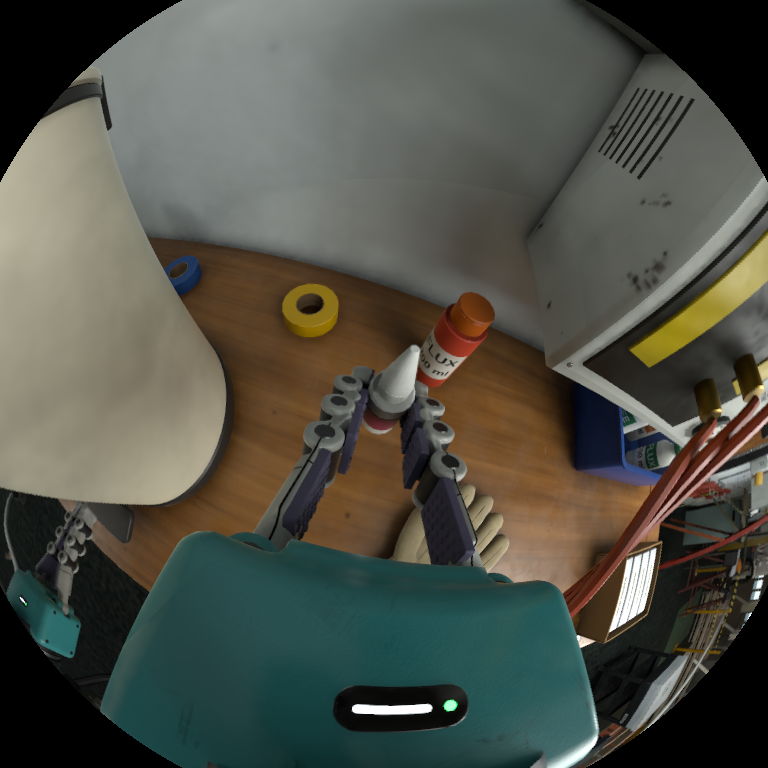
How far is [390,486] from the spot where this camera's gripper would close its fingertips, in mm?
182

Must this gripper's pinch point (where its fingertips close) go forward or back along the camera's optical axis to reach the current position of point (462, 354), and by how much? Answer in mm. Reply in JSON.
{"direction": "forward", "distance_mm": 120}

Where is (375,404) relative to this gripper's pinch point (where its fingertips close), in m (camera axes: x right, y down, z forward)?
(-0.005, -0.001, -0.022)

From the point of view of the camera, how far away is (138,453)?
12.5cm

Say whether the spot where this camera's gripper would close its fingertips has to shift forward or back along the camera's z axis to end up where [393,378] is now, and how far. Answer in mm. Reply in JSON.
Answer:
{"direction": "back", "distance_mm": 39}

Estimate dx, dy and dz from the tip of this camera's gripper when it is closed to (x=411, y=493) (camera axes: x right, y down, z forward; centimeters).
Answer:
(3.2, 12.0, 14.5)

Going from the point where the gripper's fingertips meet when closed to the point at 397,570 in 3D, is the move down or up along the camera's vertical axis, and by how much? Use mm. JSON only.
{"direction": "down", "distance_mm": 25}

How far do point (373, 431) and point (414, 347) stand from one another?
0.280ft

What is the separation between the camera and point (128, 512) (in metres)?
0.171

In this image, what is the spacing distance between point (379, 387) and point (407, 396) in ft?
0.046

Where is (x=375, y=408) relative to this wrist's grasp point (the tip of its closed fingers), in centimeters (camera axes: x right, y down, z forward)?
(-0.5, 0.1, -1.8)

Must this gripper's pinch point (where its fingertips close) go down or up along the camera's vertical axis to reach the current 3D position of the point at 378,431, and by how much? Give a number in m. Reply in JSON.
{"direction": "down", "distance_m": 0.019}

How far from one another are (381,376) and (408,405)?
0.069 feet

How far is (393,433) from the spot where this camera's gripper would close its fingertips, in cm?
17.8

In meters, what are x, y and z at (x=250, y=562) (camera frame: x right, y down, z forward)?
(-0.022, 0.029, 0.031)

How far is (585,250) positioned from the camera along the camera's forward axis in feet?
0.481

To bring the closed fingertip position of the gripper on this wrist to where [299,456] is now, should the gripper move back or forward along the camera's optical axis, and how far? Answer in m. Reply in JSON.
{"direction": "forward", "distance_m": 0.138}

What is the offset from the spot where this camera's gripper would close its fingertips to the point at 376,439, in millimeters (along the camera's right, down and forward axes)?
(-10, 56, 164)

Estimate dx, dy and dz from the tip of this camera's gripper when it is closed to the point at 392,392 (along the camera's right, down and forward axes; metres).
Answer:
(0.003, -0.008, -0.033)

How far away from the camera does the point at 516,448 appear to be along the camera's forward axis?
13.52 inches
